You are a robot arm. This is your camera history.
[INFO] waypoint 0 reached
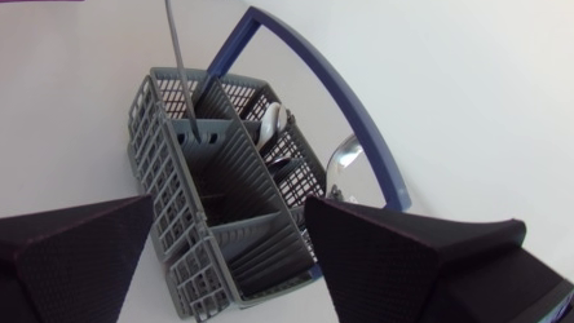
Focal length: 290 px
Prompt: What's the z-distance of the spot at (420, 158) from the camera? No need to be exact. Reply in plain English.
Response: The depth is 27 inches.

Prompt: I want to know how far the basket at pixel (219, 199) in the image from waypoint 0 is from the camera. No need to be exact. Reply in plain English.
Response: 11 inches, roughly.

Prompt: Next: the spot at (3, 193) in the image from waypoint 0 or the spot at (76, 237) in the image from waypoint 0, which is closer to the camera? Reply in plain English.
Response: The spot at (76, 237) in the image from waypoint 0, by the look of it.

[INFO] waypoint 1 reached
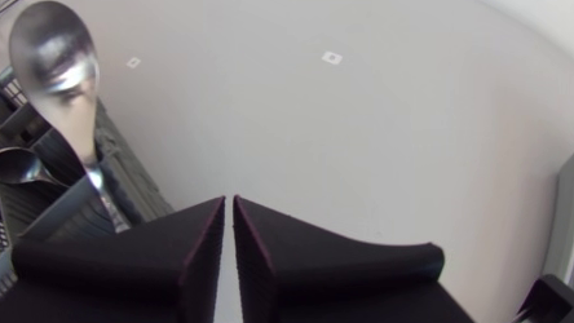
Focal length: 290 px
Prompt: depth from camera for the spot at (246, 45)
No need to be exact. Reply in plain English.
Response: Looks like 12 inches.

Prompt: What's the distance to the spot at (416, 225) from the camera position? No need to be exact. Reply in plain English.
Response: Somewhere near 8 inches.

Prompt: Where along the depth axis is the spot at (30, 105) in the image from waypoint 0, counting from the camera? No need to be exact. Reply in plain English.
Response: About 10 inches.

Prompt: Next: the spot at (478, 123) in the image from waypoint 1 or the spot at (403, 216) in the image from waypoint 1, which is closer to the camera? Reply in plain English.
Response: The closer one is the spot at (403, 216) in the image from waypoint 1.

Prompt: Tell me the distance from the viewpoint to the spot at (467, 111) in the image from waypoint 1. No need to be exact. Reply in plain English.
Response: Roughly 10 inches.

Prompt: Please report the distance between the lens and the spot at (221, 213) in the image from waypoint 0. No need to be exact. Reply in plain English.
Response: 11 inches, roughly.

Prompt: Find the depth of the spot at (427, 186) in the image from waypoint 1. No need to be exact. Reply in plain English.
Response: Around 9 inches.

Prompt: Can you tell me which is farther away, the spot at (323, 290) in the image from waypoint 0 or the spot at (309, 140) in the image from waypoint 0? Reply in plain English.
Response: I think the spot at (309, 140) in the image from waypoint 0.

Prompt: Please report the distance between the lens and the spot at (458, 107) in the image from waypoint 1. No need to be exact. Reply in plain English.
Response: 10 inches from the camera.

